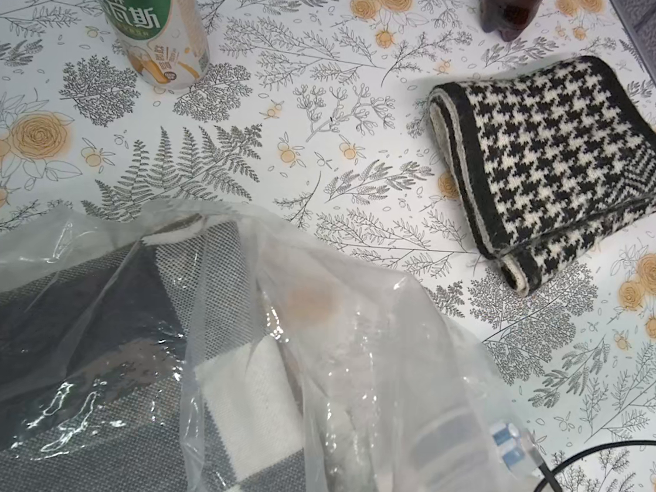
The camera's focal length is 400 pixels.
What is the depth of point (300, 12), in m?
0.398
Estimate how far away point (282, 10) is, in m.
0.393
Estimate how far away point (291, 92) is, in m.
0.376
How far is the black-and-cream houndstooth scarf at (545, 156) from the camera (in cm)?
36.6
